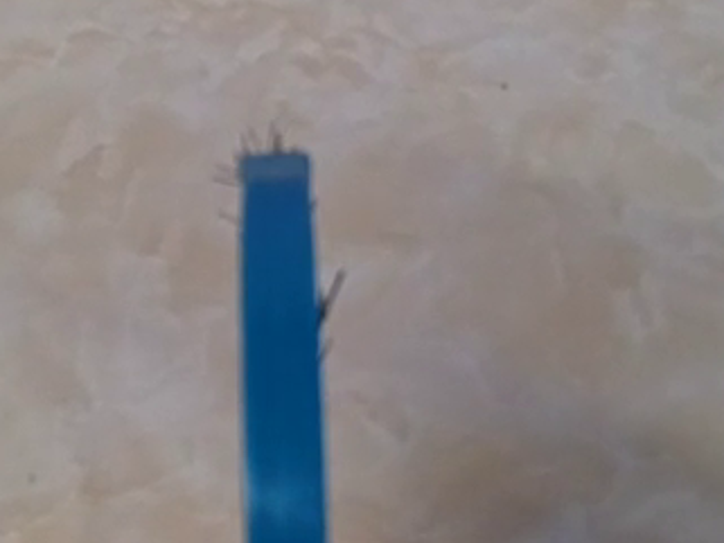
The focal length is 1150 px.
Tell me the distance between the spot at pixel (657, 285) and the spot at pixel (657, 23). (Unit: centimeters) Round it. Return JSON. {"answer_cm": 9}
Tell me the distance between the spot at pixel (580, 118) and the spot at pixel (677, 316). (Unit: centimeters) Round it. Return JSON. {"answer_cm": 6}
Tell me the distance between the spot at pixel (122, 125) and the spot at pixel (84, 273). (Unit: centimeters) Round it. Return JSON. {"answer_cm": 5}
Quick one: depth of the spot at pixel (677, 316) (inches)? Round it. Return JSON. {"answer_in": 11}
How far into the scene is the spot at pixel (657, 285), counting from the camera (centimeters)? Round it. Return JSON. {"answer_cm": 28}
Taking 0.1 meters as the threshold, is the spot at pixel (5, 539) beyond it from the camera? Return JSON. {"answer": true}
